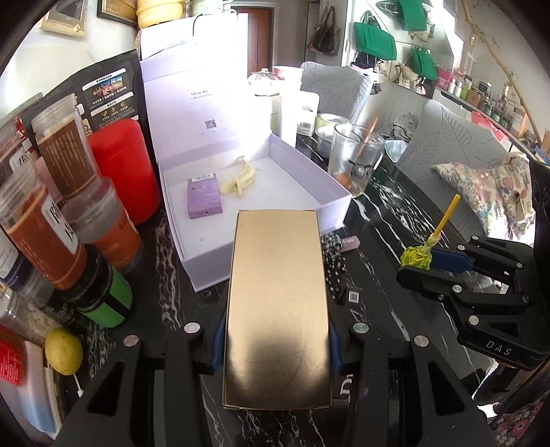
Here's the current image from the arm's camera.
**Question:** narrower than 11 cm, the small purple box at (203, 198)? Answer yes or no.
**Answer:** yes

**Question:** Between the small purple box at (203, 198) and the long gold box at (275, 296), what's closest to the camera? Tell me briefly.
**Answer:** The long gold box is nearer the lens.

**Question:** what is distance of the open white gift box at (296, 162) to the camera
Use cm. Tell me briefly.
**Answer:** About 34.4 cm from the camera.

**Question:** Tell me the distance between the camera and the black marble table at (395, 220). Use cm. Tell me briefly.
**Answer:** The black marble table at (395, 220) sits about 31.5 cm away.

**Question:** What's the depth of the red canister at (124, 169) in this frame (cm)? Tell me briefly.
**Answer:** 21.5 cm.

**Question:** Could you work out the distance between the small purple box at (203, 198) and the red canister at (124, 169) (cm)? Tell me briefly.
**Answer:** Around 12.8 cm.

